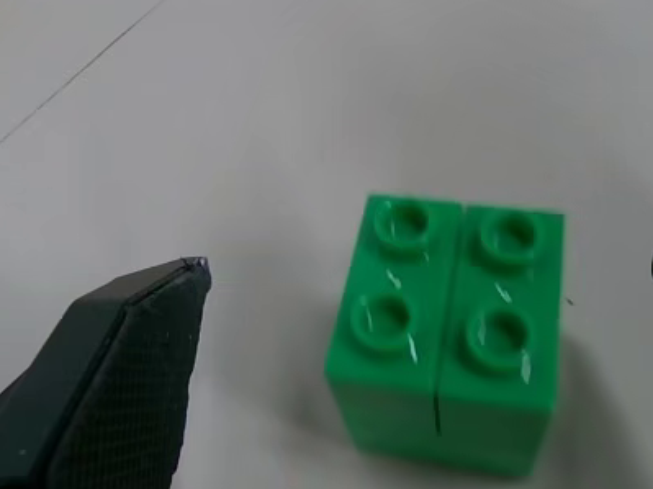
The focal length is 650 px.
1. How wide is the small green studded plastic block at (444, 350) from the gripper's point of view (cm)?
3.0
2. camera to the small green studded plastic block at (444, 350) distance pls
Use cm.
8.8
